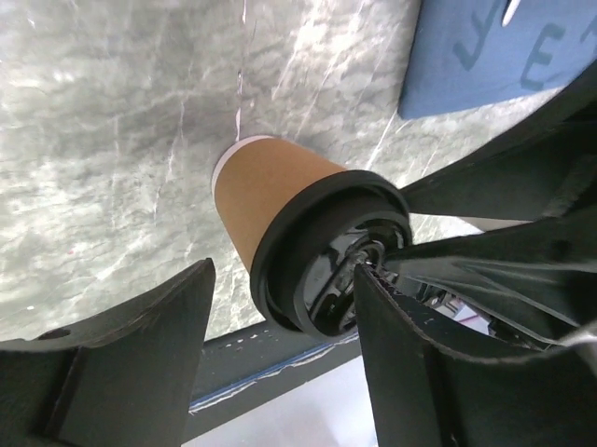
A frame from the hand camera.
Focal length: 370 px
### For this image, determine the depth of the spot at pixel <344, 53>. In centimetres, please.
23.1

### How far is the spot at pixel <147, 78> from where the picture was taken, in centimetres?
17.8

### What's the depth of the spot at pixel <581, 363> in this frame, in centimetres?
3.4

